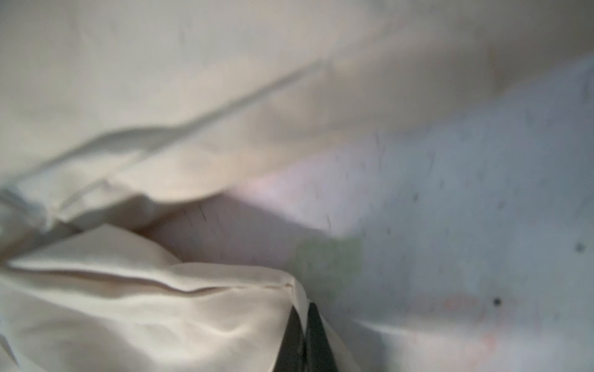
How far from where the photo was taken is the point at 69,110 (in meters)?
0.11

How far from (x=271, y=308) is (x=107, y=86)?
13.0cm

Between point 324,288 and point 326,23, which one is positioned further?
point 324,288

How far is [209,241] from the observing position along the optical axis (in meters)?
0.11

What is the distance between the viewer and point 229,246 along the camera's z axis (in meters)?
0.11

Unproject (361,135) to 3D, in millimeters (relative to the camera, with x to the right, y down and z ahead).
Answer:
(24, -21, 82)

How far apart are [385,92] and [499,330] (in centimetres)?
9.8

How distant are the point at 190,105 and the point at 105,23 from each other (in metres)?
0.06

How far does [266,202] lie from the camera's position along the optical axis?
0.322 feet

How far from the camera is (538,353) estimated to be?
8.0 cm

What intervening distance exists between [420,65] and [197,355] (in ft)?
0.54

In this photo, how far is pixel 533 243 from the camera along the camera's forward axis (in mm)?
74

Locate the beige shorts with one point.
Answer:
[161,306]

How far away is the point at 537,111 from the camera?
0.07 metres

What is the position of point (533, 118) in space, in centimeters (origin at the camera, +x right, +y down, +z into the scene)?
(7.6, -2.3, 6.8)

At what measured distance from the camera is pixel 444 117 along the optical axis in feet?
0.24

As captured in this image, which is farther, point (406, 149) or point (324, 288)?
point (324, 288)
